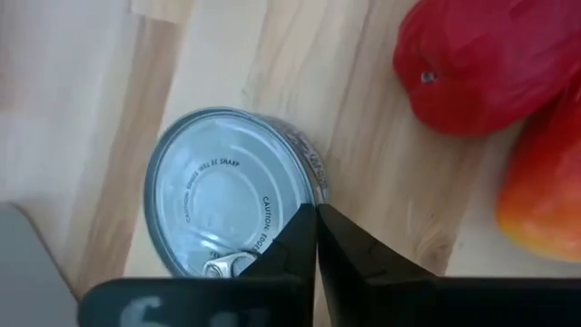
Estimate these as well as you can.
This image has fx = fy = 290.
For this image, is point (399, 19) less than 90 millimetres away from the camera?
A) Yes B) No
B
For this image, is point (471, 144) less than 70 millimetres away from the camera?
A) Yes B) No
B
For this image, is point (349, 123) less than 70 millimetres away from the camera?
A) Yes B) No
B
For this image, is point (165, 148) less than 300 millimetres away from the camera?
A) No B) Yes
B
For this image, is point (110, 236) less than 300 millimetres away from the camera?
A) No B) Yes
B
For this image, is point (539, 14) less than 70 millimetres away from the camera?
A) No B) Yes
A
